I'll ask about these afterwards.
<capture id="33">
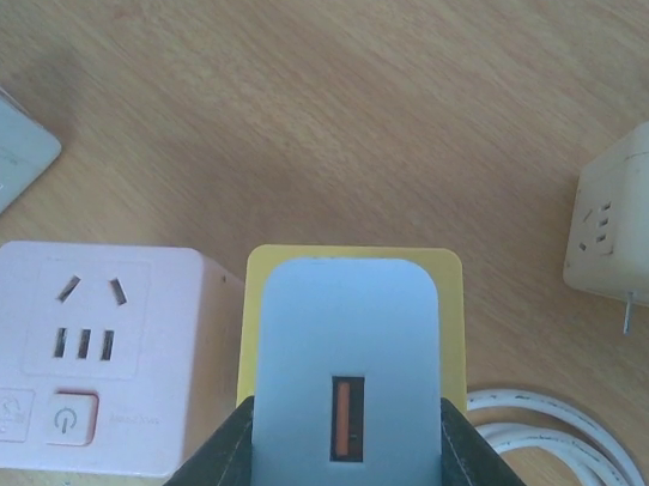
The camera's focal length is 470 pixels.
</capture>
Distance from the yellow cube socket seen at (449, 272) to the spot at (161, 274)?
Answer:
7.7 cm
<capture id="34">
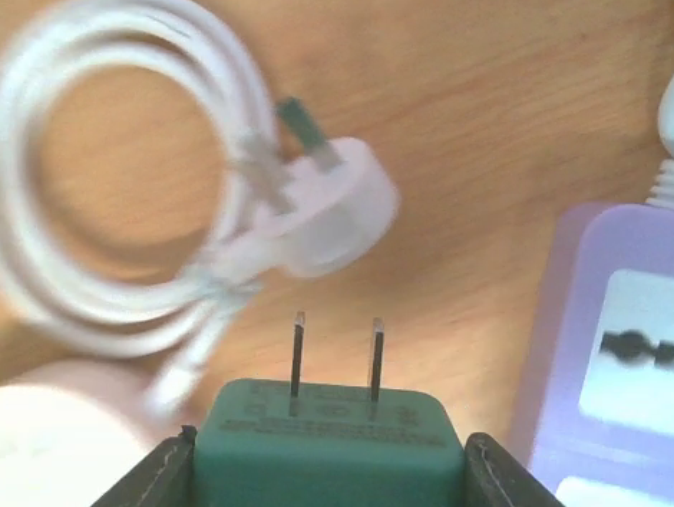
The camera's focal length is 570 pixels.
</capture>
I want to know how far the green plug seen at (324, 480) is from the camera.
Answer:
8.0 cm
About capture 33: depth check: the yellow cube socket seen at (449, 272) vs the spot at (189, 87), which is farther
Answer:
the spot at (189, 87)
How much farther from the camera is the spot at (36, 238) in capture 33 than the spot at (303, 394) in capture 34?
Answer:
12.4 cm
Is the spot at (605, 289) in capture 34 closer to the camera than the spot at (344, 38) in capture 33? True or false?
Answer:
true
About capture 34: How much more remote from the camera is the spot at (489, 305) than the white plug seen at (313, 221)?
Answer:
2.8 cm
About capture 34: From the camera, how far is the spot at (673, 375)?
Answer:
12.3 cm
